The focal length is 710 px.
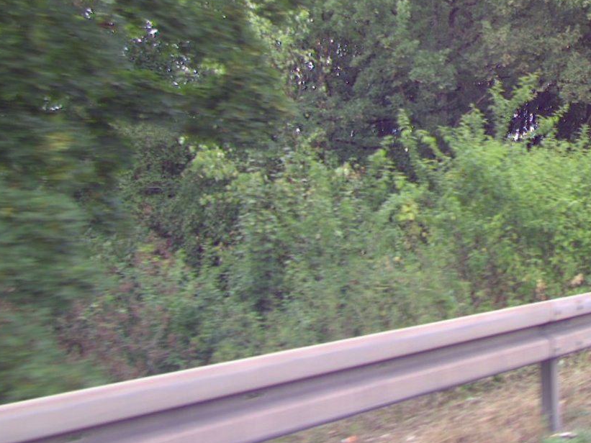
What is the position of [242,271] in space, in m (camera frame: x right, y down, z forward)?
(-0.76, 0.71, 10.94)

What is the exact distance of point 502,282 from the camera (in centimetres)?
779

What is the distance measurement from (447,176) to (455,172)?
0.48 metres

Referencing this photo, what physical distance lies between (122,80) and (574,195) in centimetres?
500

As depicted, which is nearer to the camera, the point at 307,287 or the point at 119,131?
the point at 119,131

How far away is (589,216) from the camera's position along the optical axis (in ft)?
24.5

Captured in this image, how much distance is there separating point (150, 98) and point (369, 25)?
35.4 feet

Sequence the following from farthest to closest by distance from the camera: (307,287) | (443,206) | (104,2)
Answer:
(307,287) → (443,206) → (104,2)

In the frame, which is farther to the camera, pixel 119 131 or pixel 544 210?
pixel 544 210

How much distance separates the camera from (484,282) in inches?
333

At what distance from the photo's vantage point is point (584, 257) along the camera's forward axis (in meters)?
8.41

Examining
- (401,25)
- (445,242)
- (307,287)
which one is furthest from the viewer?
(401,25)

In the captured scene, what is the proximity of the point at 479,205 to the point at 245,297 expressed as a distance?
5091 mm

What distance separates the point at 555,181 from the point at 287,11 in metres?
3.43

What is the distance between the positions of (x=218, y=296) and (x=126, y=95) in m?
4.96

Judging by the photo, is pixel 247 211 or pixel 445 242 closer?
pixel 445 242

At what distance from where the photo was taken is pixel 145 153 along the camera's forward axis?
6878 millimetres

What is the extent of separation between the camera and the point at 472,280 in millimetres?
8077

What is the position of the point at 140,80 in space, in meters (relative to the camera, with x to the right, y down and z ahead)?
(-1.36, -1.21, 6.48)

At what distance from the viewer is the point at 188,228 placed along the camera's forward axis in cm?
2343

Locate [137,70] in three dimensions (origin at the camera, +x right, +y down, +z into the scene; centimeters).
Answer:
(-138, -129, 644)

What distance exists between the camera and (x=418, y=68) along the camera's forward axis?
48.9 feet

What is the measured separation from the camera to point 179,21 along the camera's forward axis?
5.94 metres
